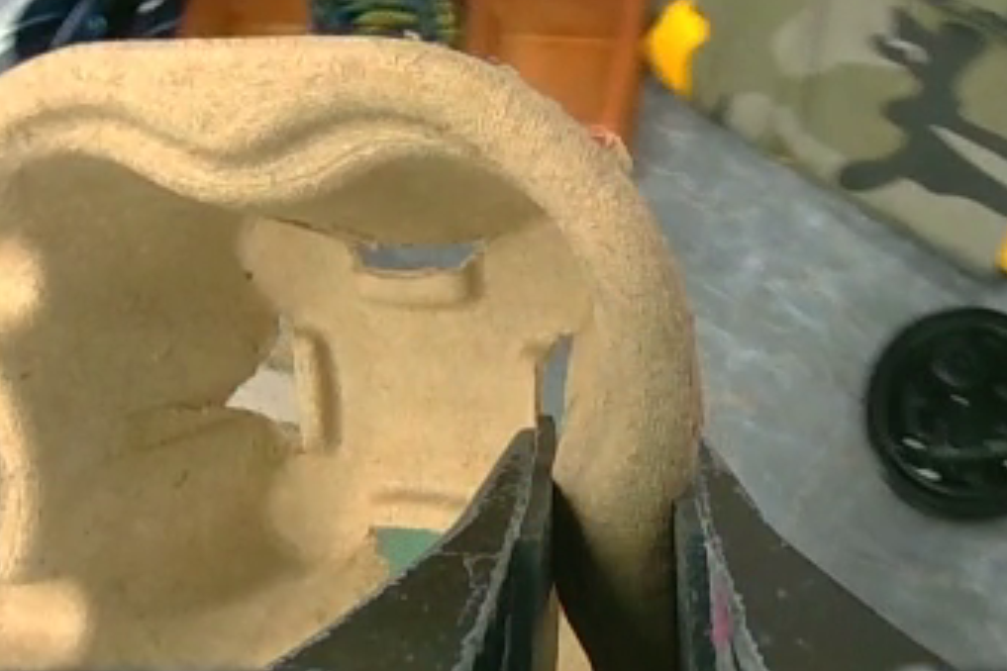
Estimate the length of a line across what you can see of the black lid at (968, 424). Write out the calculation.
Actual span ≈ 9.3 cm
Edges: (968, 310), (968, 521)
Span in the image = 521 - 310 = 211 px
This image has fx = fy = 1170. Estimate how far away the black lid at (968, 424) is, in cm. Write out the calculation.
Distance = focal length · actual span / span in the image = 1170 · 9.3 / 211 = 51.6 cm
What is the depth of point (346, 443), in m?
0.179
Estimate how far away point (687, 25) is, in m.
0.626
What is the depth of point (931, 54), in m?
0.593
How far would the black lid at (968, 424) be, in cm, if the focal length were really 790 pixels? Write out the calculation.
Distance = focal length · actual span / span in the image = 790 · 9.3 / 211 = 34.8 cm
